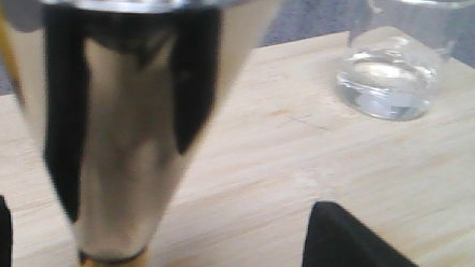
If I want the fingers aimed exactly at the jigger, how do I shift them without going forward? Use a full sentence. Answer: Depth aside, aligning with the jigger needs a move of 0 cm to the left and 6 cm up.
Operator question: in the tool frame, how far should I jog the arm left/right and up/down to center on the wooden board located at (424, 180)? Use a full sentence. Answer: Move the gripper 11 cm to the right and 4 cm down.
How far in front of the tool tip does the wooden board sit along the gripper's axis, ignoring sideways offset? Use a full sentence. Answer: Measured along the approach axis, the fingertips are short of the wooden board by 9 cm.
